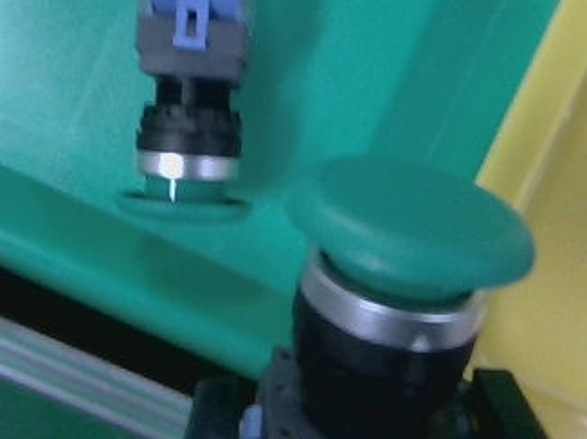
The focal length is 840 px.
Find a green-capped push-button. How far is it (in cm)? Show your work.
Position in the image: (422, 238)
Endpoints: (293, 197), (528, 271)
Size in the image = √((528 - 293)² + (271 - 197)²) = 246 px
True size ≈ 4.0 cm
Depth = focal length × true size / size in the image = 840 × 4.0 / 246 = 13.7 cm
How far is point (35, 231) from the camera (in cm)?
24.3
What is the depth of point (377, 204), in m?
0.138
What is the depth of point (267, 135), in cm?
26.1
